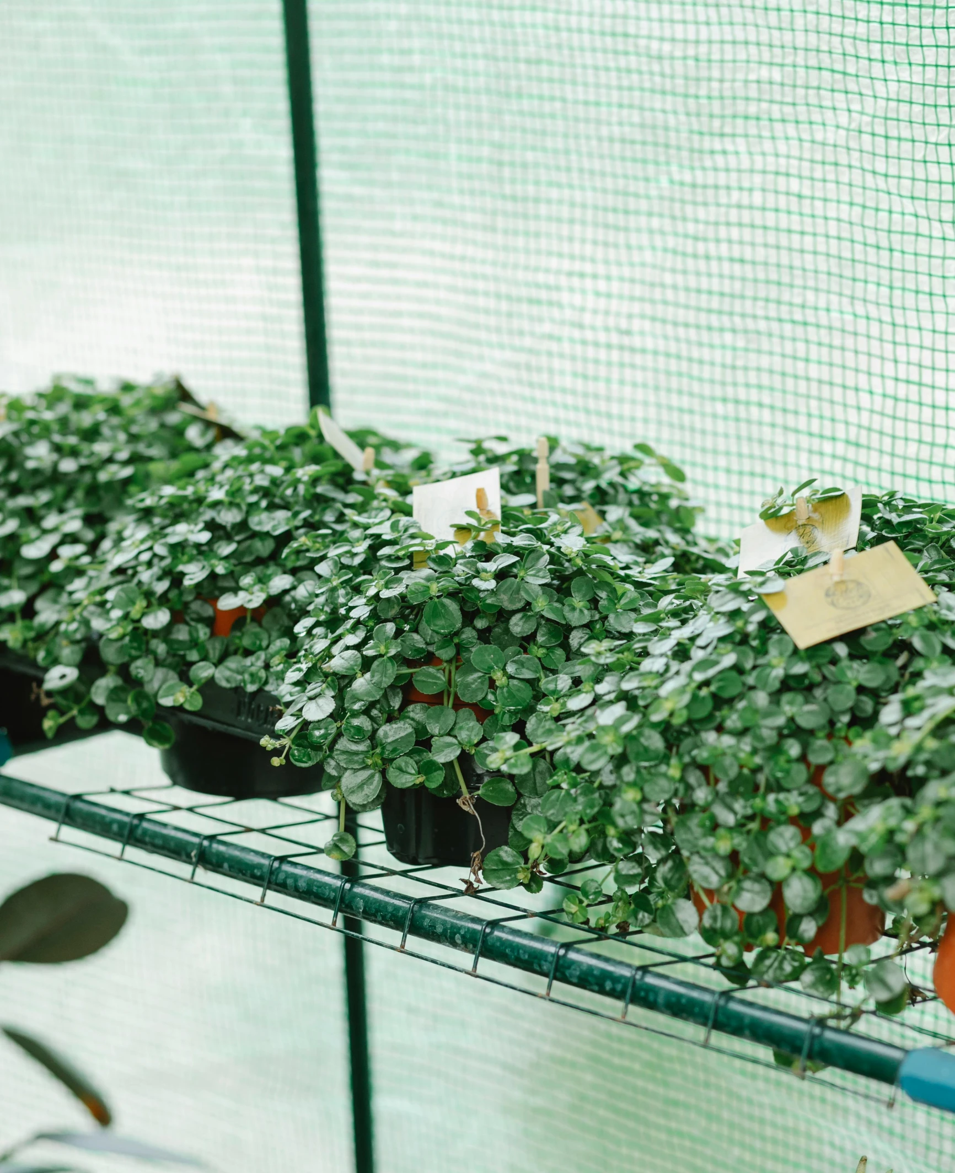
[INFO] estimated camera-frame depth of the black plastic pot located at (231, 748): 111.7 centimeters
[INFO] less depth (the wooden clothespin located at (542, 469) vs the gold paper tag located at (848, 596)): The gold paper tag
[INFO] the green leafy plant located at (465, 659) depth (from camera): 97.2 centimeters
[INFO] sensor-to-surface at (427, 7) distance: 150.1 centimeters
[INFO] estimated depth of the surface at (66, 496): 131.2 centimeters
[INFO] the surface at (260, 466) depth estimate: 117.2 centimeters
